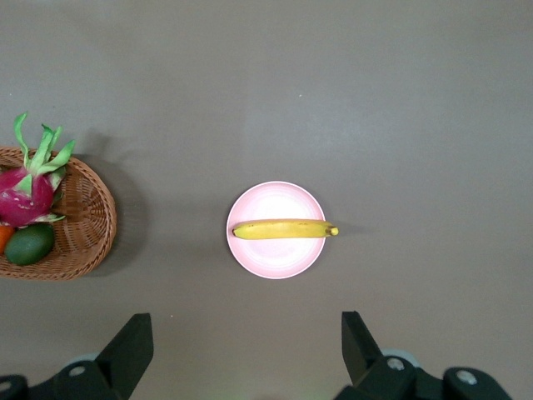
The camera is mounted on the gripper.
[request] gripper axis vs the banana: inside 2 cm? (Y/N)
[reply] N
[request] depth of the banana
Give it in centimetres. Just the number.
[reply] 59.9
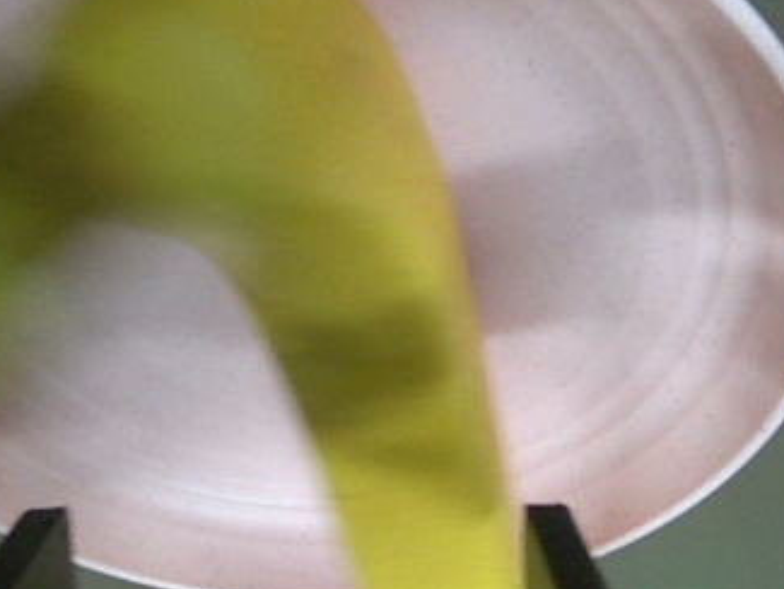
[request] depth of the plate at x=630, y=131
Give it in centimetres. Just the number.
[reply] 14.6
